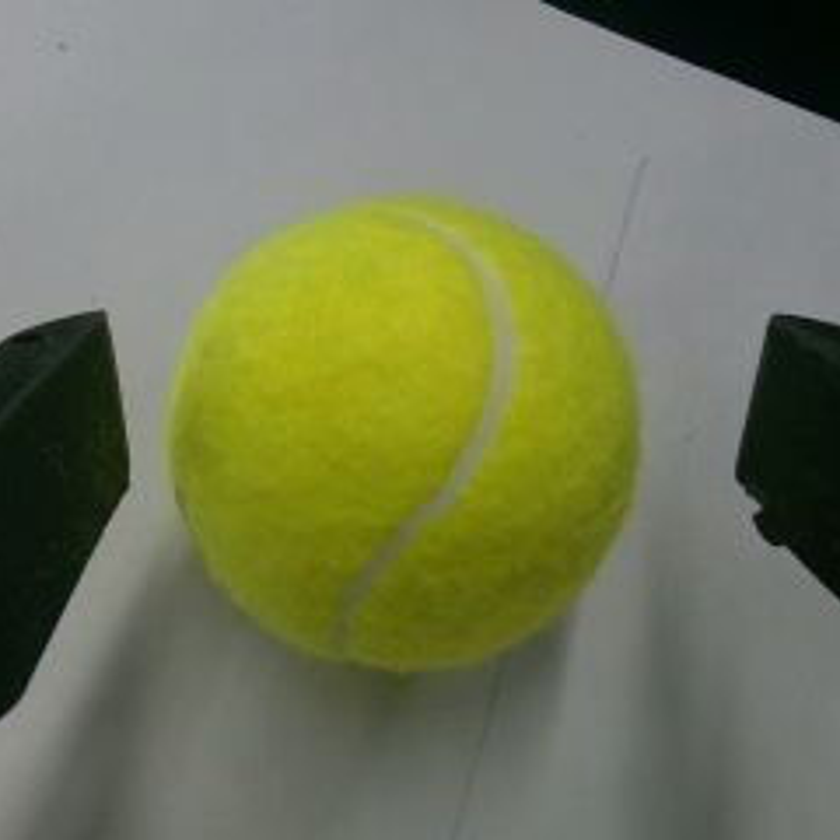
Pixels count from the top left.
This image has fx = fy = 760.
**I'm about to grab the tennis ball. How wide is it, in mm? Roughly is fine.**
Around 60 mm.

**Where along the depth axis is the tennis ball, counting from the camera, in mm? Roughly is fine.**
Around 81 mm.

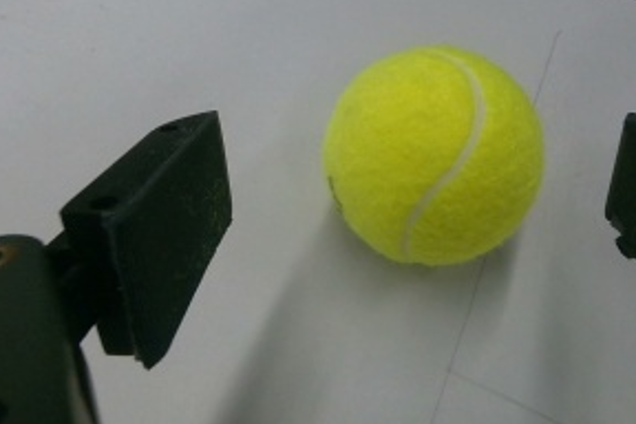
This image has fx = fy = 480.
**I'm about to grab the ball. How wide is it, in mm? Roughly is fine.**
Around 61 mm.

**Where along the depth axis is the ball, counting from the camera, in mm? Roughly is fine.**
Around 117 mm.

